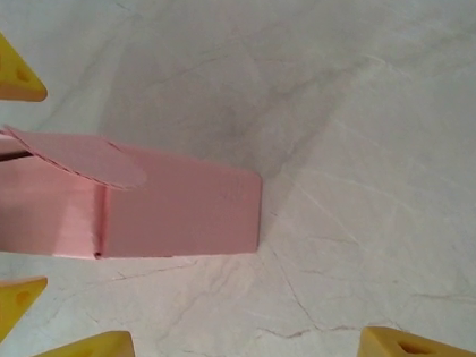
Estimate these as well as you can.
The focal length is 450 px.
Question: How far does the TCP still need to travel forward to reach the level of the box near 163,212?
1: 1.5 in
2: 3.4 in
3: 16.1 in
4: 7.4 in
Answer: 2: 3.4 in

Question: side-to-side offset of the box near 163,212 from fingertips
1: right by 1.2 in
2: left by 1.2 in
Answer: 2: left by 1.2 in

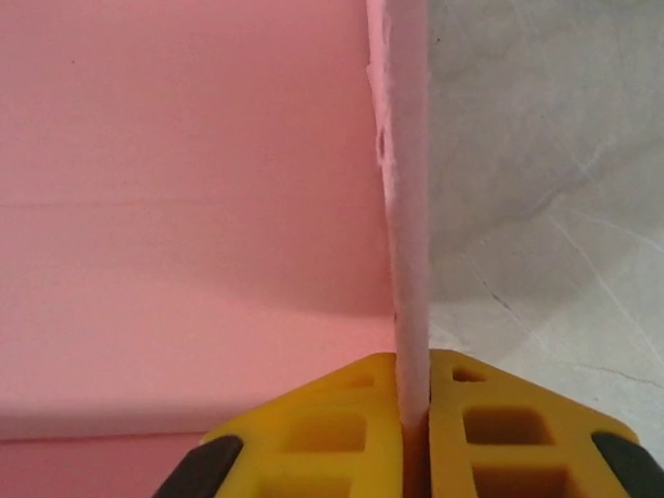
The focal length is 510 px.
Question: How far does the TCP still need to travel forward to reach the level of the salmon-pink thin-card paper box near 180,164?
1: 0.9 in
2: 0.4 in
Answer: 1: 0.9 in

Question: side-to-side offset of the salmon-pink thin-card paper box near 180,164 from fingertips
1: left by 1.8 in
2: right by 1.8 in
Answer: 1: left by 1.8 in

